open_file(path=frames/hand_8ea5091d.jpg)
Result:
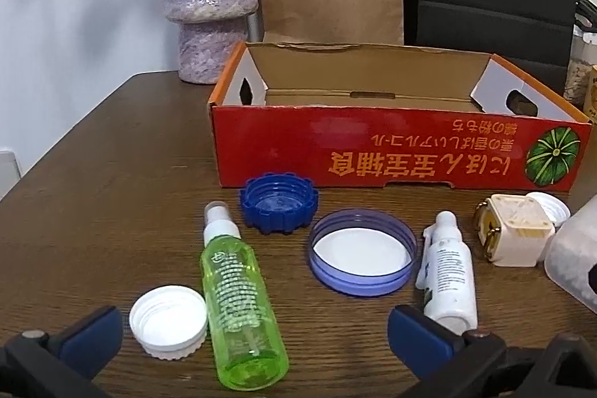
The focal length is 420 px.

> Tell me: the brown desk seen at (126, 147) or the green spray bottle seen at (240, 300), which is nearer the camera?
The green spray bottle.
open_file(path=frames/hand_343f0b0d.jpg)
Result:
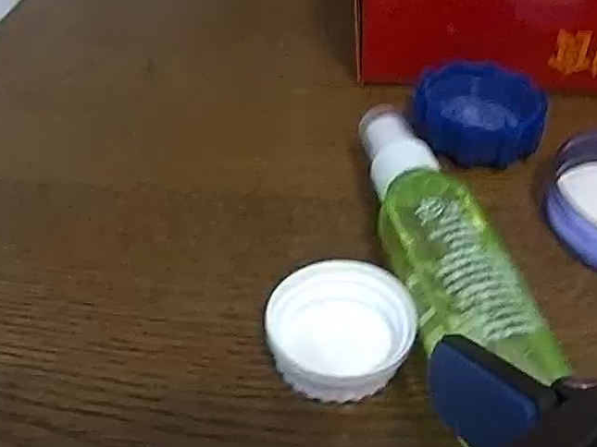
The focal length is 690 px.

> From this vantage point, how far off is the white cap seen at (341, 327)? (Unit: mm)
179 millimetres.
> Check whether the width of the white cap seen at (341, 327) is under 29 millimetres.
No.
